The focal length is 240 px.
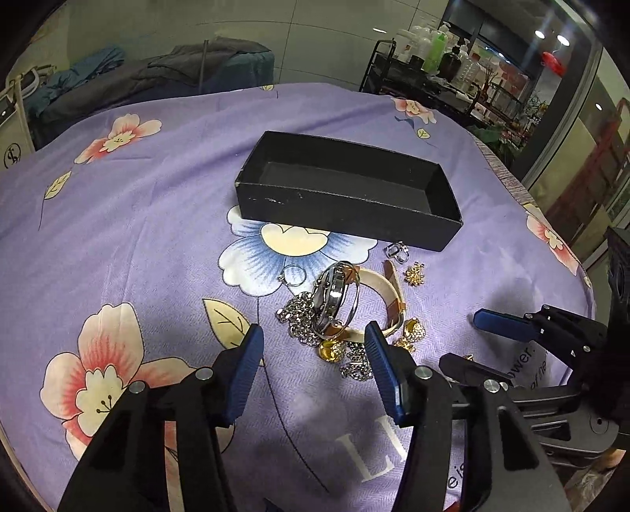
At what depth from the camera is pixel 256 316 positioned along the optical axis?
0.16 m

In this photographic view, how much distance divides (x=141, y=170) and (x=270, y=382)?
23.3cm

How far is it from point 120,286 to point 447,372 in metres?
0.26

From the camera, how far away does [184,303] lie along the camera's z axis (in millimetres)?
159

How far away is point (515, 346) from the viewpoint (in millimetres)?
160

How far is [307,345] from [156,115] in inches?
17.54

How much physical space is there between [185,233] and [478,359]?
27.5 cm

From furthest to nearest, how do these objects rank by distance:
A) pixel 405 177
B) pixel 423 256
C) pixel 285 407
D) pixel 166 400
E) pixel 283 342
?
pixel 405 177 → pixel 423 256 → pixel 283 342 → pixel 285 407 → pixel 166 400

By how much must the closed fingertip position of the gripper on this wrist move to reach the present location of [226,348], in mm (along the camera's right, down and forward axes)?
(-58, 20, 15)

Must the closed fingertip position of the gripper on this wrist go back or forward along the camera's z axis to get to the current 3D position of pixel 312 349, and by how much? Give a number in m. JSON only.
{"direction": "forward", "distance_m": 0.024}

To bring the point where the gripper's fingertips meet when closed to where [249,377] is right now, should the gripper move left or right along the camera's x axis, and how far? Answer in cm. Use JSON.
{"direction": "left", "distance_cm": 2.8}

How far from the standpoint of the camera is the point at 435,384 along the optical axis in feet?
0.22

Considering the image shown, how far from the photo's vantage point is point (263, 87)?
0.42 m

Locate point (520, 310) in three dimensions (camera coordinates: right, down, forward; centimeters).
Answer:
(21.6, 4.8, 18.2)

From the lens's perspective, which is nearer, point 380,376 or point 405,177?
point 380,376

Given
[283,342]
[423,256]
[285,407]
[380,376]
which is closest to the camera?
[380,376]

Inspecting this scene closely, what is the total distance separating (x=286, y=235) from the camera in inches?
8.17

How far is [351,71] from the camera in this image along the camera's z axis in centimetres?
99.5

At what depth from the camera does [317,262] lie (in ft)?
0.64

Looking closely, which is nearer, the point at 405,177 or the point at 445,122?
the point at 405,177

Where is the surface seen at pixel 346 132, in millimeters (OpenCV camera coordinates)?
(48, -199, 321)

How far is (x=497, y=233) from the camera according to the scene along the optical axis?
0.24m

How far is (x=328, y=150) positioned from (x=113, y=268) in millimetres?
243

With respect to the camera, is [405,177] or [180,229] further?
[405,177]

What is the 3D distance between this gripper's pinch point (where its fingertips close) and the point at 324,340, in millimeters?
25

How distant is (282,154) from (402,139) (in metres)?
0.22

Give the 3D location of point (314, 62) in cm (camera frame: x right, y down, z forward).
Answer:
(-0.1, -110.9, 98.0)
